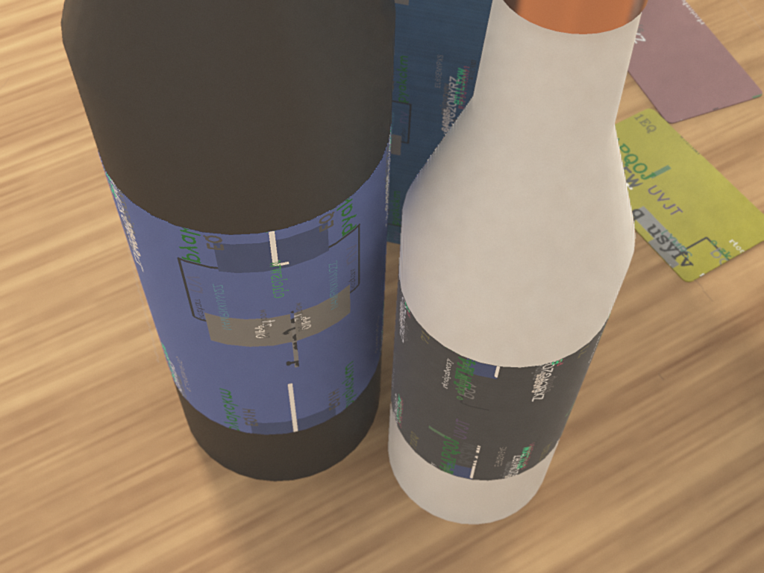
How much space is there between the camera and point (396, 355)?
0.298 meters

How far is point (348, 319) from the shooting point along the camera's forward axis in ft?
0.938

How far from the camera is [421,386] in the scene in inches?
11.19

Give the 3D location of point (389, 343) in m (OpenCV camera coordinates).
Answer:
(0.003, 0.023, 0.391)

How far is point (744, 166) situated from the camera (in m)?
0.447

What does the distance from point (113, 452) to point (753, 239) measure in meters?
0.279

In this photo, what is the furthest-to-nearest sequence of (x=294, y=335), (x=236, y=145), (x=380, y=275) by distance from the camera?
(x=380, y=275) > (x=294, y=335) > (x=236, y=145)

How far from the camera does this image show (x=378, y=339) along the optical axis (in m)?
0.326

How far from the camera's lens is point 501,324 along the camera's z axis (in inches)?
9.37

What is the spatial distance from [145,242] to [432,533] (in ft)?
0.523

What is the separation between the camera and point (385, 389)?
38.0 cm

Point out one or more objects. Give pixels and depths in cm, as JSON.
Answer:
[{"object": "card", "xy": [683, 199], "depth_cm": 43.4}]

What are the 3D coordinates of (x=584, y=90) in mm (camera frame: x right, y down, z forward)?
(40, -39, 193)

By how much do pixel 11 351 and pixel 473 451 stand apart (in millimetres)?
196

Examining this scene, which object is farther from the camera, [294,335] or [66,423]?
[66,423]

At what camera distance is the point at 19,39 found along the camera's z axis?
0.484 m

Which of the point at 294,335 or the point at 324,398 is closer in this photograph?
the point at 294,335
